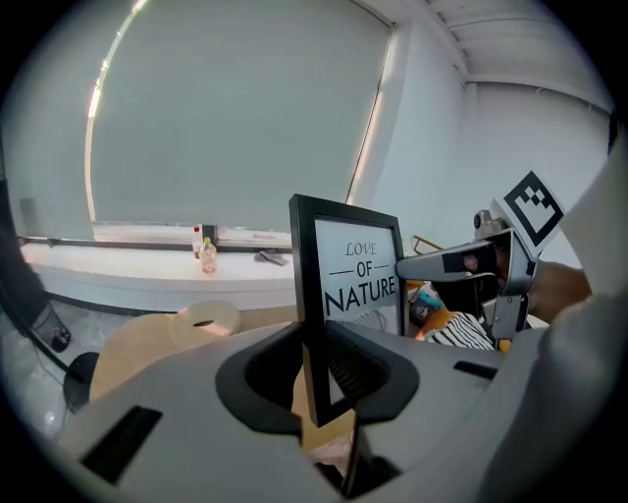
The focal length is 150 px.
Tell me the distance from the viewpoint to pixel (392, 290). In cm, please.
About 14.3 cm.

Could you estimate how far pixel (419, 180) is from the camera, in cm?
About 118.9 cm.

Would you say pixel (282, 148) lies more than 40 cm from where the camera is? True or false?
True.

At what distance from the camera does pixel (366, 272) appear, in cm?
About 13.4 cm.

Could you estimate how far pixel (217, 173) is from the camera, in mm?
About 766 mm.

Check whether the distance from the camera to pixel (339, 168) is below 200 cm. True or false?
True.

